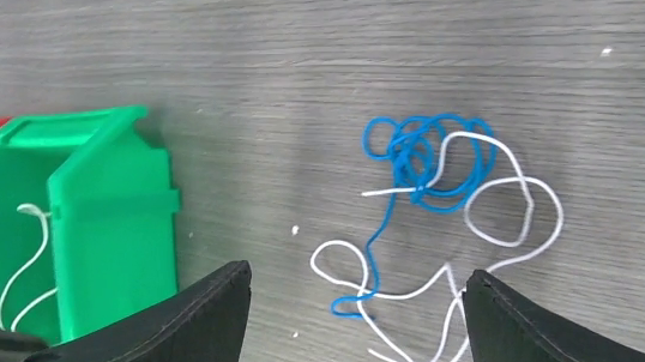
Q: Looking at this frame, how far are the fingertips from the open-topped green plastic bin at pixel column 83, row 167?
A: The distance from the fingertips to the open-topped green plastic bin is 17.0 centimeters.
